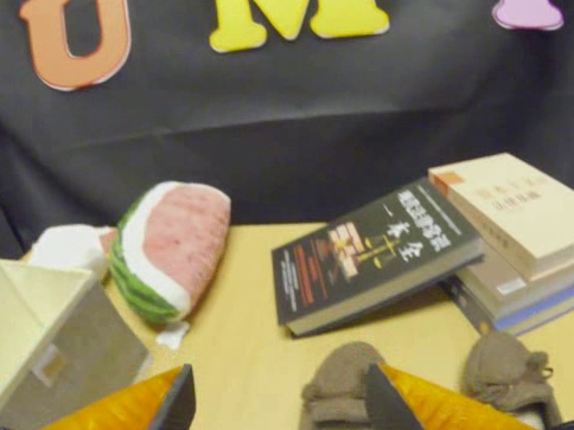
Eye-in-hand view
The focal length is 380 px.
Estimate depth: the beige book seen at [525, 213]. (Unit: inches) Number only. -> 16.0
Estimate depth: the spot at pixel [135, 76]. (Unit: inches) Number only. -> 28.0
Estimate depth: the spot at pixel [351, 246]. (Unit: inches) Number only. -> 19.4
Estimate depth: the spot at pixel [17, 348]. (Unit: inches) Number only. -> 15.8
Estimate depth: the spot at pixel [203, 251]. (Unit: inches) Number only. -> 21.0
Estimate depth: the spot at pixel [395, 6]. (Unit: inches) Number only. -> 23.5
